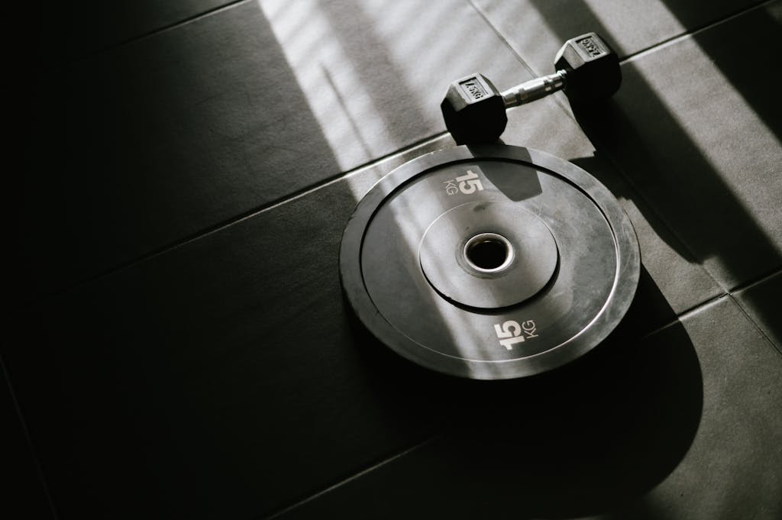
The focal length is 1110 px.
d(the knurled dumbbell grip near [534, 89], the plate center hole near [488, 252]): 0.3 metres.
